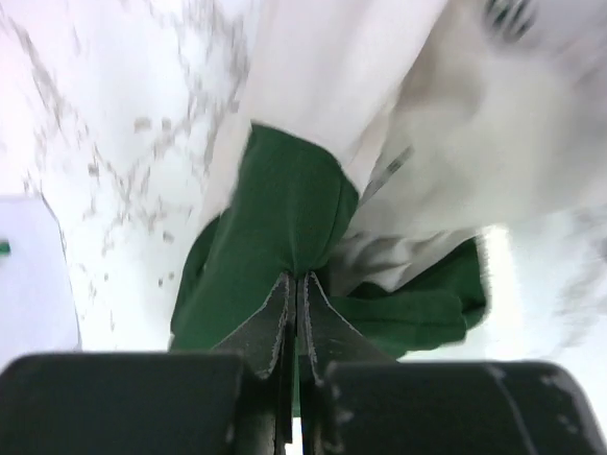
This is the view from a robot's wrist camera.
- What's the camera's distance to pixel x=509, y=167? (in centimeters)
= 22.6
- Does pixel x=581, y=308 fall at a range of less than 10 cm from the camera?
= no
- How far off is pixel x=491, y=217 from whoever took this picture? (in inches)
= 9.4
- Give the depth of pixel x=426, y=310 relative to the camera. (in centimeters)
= 21.0
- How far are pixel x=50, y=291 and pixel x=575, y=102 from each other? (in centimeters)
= 43.8
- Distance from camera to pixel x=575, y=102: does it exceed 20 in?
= no
